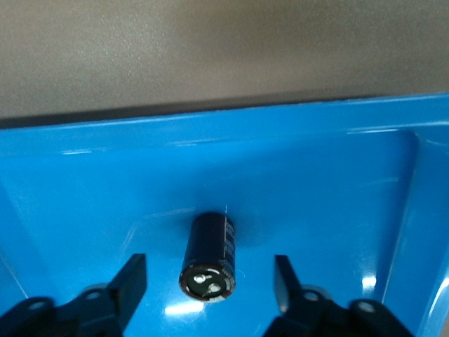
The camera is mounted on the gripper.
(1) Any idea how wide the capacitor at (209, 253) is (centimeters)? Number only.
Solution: 2.7
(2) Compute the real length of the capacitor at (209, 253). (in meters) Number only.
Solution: 0.053
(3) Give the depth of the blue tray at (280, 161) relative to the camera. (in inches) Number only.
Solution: 6.3
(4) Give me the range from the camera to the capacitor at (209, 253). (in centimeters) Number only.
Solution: 14.5
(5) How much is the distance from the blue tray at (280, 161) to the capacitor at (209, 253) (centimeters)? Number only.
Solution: 6.7
